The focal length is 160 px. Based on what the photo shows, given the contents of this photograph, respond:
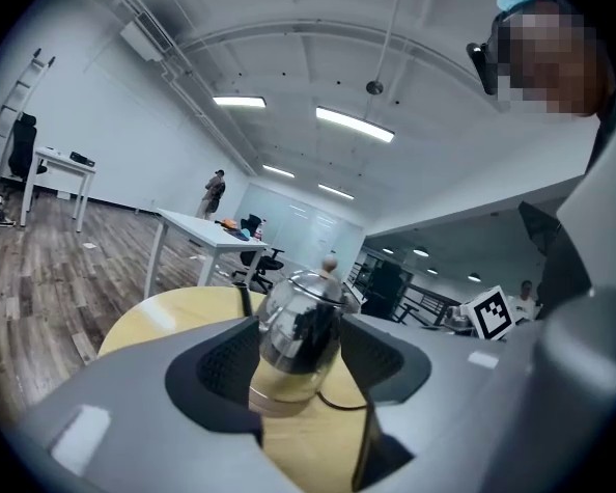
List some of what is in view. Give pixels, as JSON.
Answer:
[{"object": "person", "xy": [215, 192]}, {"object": "kettle", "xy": [298, 337]}]

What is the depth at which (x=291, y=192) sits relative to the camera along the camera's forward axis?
6.025 metres

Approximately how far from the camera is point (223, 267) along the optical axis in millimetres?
2445

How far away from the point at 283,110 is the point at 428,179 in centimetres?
385.0

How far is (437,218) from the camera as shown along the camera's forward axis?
2234 mm

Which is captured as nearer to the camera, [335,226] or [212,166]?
[212,166]

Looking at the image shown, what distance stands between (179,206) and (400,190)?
257.60 inches

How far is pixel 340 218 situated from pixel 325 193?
115.5 cm

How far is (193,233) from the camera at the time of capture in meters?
0.780

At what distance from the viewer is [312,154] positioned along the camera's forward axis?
15.537ft

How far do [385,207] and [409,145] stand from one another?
9.197 feet

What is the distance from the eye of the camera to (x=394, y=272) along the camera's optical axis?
198.6 centimetres

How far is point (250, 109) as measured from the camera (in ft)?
10.784

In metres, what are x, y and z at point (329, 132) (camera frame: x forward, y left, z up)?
(3.405, -0.543, 2.878)

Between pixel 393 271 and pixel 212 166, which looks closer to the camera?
pixel 393 271

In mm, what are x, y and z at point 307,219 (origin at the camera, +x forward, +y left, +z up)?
(5929, 21, 1036)

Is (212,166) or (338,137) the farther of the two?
(212,166)

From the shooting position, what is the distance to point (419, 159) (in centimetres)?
275.8
